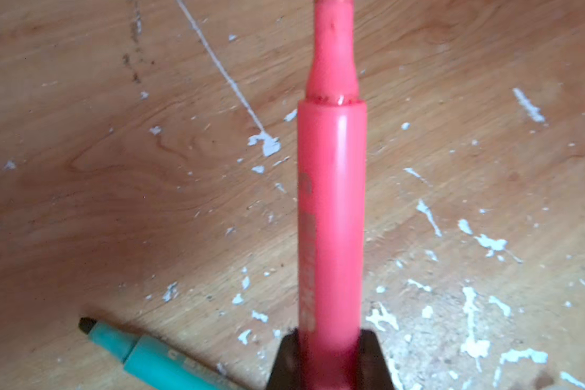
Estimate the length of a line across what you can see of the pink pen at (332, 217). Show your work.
Actual size ≈ 1.4 cm
Edges: (298, 217), (363, 217)
Size in the image = 363 - 298 = 65 px
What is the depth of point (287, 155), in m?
0.20
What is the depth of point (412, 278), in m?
0.20
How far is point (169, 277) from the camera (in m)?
0.17
